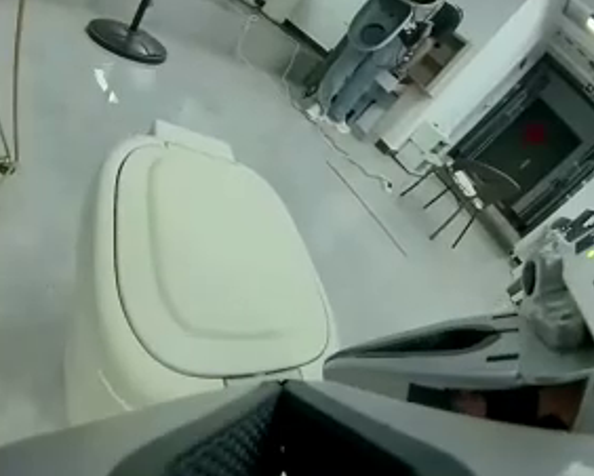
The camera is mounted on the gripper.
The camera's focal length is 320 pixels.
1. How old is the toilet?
Can't tell from the photo.
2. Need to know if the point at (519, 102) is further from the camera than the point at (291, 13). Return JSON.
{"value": true}
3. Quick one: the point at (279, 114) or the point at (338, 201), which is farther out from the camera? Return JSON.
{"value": "point at (279, 114)"}
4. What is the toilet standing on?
The toilet is standing on a shiny grey floor.
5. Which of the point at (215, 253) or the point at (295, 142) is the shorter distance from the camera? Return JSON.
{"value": "point at (215, 253)"}
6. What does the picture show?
A tilted view of a room with a white toilet with its lid closed on a shiny grey floor, a dark chair and cables in the background, and parts of a gripper at the bottom edge.
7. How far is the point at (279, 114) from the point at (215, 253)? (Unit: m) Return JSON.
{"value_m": 1.83}
